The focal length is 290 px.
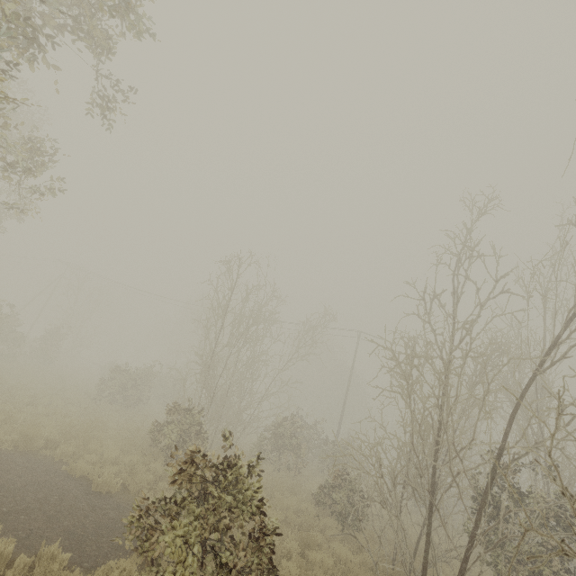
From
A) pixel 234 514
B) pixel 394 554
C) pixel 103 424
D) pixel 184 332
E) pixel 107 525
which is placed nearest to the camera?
pixel 234 514

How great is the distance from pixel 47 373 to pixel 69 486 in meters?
18.2

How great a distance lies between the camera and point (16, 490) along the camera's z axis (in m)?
7.09

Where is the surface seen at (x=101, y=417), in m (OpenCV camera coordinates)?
(-9.91, 6.85, 15.28)

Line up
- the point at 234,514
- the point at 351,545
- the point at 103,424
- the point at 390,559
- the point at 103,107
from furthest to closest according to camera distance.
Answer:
the point at 103,424 → the point at 351,545 → the point at 390,559 → the point at 103,107 → the point at 234,514

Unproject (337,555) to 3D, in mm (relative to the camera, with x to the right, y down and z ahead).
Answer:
(1438, 7852, 8445)

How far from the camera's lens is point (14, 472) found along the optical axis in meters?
7.87

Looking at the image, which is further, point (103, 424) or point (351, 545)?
point (103, 424)

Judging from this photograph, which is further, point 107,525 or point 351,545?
point 351,545

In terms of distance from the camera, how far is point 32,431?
30.7 feet

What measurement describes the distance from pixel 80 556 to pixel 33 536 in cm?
106

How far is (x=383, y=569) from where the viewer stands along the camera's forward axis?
872 cm

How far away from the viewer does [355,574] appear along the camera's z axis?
7566 millimetres

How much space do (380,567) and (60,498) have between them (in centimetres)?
924

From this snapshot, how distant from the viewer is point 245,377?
58.0 feet

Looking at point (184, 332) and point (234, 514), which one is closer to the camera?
point (234, 514)

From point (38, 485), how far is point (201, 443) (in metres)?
5.57

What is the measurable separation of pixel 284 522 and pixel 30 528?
781cm

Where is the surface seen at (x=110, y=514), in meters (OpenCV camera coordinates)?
(-4.59, 5.85, 7.44)

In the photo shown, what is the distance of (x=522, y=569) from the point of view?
7.63 metres
